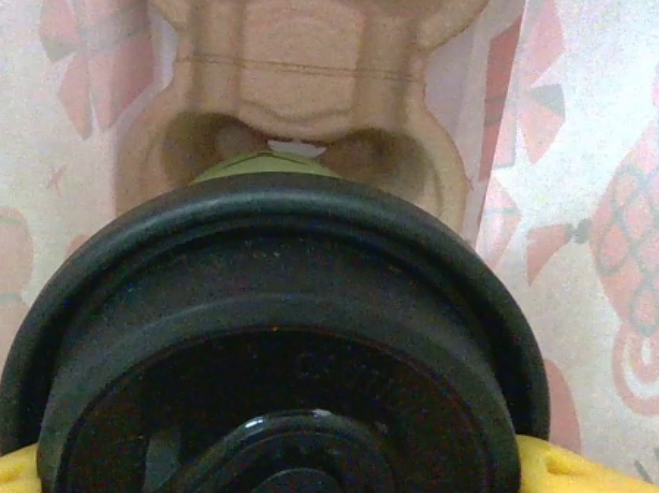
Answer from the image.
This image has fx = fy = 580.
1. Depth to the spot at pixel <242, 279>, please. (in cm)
7.3
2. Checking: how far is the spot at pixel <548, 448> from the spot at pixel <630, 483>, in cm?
1.3
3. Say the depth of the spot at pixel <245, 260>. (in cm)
7.6
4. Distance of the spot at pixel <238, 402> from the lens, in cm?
7.4
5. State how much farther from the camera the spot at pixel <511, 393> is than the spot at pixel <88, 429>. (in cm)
2.6
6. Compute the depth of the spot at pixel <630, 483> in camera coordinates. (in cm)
7.8
